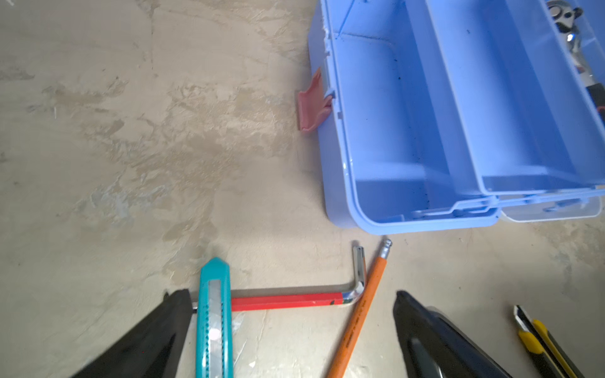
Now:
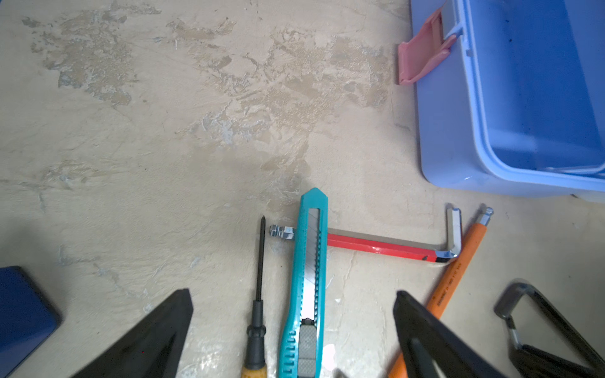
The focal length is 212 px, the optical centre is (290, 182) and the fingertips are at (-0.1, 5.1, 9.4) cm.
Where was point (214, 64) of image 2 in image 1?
[103, 130]
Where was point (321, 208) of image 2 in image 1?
[222, 278]
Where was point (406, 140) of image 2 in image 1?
[312, 185]
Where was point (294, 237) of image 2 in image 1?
[197, 312]
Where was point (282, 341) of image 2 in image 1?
out of view
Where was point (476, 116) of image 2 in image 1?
[347, 176]
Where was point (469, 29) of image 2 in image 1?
[339, 93]
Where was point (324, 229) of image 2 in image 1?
[226, 300]
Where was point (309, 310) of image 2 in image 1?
out of view
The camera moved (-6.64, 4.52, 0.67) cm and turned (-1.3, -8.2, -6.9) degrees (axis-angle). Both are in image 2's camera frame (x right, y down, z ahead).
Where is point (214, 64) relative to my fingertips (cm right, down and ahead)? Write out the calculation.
In image 1: (103, 130)
Lens distortion: small
With the camera's turn undone = (103, 130) rotated by (1.3, 8.2, 6.9) degrees = (157, 112)
Shift in x = 157 - 214 = -57 px
Pixels from centre = 157 - 290 = -133 px
Depth = (focal length * move right - pixels from centre * move ahead) / shift = (212 * (-6.64) - (-133) * 0.67) / (-57) = (-1407.68 - (-89.11)) / (-57) = -1318.57 / (-57) = 23.1 cm
Right of the camera: about -8.3 cm
Down from the camera: about -12.1 cm
Offset = (right, down, depth) - fingertips = (-8.3, -12.1, 23.1) - (-0.1, 5.1, 9.4) = (-8.2, -17.2, 13.7) cm
If I closed now, would that point be between the fingertips? no
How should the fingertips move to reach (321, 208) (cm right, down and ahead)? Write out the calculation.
In image 1: (222, 278)
Lens distortion: small
With the camera's turn undone = (222, 278) rotated by (1.3, 8.2, 6.9) degrees = (245, 262)
Shift in x = 245 - 321 = -76 px
Pixels from centre = 245 - 290 = -45 px
Depth = (focal length * move right - pixels from centre * move ahead) / shift = (212 * (-6.64) - (-45) * 0.67) / (-76) = (-1407.68 - (-30.15)) / (-76) = -1377.53 / (-76) = 18.1 cm
Right of the camera = (x - centre x) * depth / focal length = (321 - 290) * 18.1 / 212 = 2.6 cm
Down from the camera = (y - centre y) * depth / focal length = (208 - 182) * 18.1 / 212 = 2.2 cm
Offset = (right, down, depth) - fingertips = (2.6, 2.2, 18.1) - (-0.1, 5.1, 9.4) = (2.7, -2.9, 8.7) cm
If I closed now, would that point be between the fingertips? no
